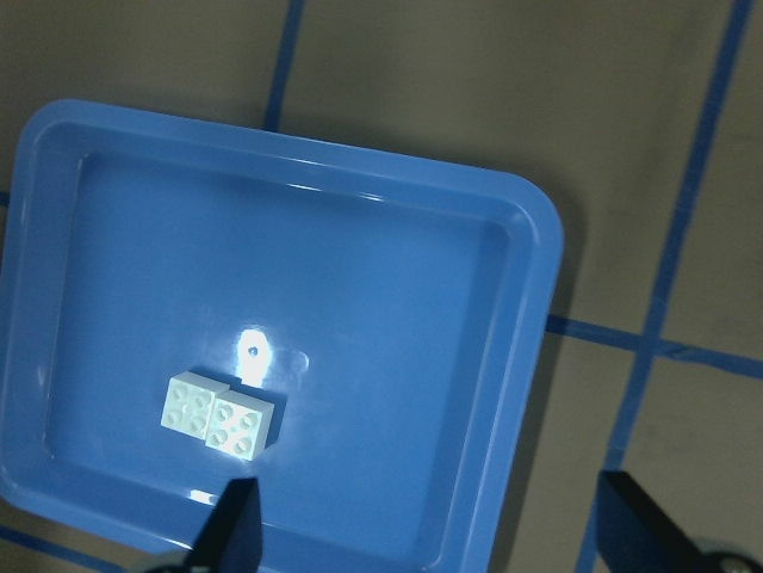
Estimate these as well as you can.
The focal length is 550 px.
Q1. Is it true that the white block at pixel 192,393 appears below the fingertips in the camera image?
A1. no

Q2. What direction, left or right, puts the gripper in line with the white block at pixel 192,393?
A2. left

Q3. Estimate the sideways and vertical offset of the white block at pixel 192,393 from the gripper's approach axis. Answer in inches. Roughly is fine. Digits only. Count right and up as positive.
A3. (-5, -1)

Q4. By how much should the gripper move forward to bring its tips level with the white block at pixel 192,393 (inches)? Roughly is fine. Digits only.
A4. 7

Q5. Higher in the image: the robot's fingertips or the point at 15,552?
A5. the robot's fingertips

